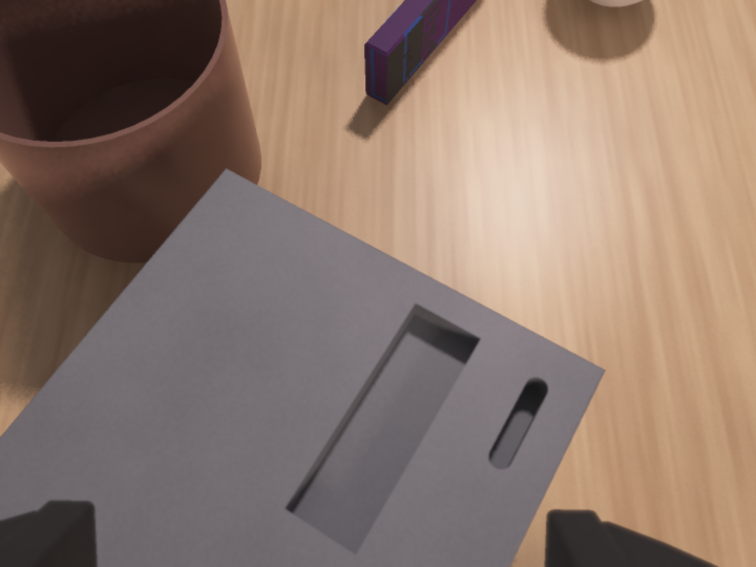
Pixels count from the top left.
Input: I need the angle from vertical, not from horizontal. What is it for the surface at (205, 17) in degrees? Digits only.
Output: 1
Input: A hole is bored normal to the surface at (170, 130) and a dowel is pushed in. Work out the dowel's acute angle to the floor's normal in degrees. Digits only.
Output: 89
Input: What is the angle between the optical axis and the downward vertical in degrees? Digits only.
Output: 26
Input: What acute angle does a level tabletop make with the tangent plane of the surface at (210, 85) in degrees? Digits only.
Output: 89
